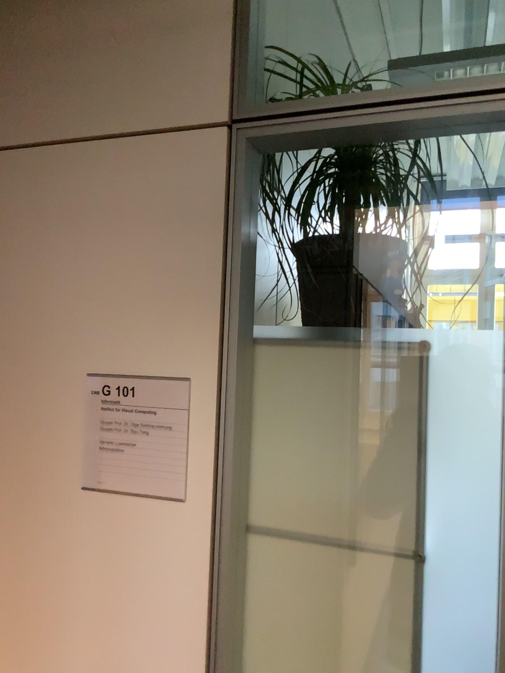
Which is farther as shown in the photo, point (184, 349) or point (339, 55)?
point (339, 55)

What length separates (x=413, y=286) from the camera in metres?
1.14

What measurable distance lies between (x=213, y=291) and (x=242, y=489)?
37 cm

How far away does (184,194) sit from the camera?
3.30 feet

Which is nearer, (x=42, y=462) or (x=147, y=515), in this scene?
(x=147, y=515)

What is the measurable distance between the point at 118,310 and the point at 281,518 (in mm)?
487

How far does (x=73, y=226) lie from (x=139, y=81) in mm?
300

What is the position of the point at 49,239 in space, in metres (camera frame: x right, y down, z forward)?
(-0.40, -0.18, 1.11)

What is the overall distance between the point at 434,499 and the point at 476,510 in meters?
0.07

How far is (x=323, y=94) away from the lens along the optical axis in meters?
1.02

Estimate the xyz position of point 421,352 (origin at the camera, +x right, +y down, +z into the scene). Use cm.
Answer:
(29, 4, 95)

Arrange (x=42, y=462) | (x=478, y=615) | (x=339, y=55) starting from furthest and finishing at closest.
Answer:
(x=339, y=55)
(x=42, y=462)
(x=478, y=615)

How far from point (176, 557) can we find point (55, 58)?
0.99 m

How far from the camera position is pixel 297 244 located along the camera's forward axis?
1245 millimetres

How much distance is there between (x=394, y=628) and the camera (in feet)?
3.10

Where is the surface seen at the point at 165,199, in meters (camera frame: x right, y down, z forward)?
(-0.16, -0.24, 1.02)

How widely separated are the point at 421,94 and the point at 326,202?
0.34 m

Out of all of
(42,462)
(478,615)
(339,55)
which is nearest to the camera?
(478,615)

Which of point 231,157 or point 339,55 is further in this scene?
point 339,55

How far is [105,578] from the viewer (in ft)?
3.33

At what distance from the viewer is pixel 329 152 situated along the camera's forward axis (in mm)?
1221

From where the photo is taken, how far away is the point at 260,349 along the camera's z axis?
1.06 metres

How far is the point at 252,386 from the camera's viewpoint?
1062mm
